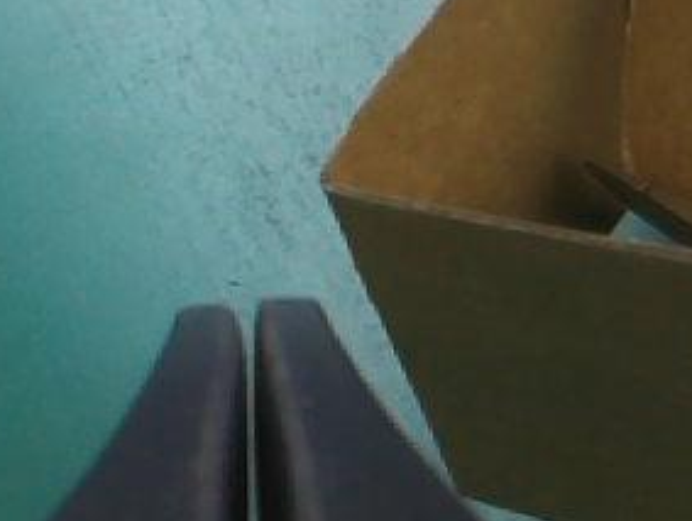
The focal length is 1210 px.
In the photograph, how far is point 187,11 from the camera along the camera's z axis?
1.513 feet

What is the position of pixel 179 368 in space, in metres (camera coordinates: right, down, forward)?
(-0.014, 0.009, 0.102)

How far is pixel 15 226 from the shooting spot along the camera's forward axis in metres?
0.434

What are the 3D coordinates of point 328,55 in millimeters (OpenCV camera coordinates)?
(-6, -77, 452)

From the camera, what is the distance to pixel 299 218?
43.0cm

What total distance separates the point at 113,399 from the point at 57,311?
3.8cm

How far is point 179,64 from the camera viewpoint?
0.453 metres

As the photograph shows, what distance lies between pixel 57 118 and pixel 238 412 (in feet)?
1.209

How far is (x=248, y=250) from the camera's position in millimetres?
427

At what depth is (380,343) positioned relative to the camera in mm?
413

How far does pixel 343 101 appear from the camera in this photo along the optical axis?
44.5cm

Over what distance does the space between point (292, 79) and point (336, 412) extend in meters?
0.362

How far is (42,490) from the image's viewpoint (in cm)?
40.2

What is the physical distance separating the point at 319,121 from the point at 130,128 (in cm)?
7.1

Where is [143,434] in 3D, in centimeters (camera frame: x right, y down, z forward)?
(-1.5, 1.3, 9.3)

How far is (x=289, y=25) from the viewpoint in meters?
0.457

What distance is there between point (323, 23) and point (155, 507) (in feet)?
1.273
